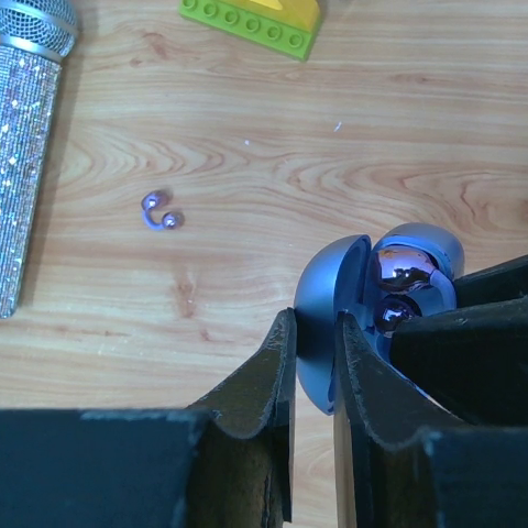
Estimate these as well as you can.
Estimate how far from the lens the grey-blue case near <326, 303> is. Give it in millimeters. Number only.
133
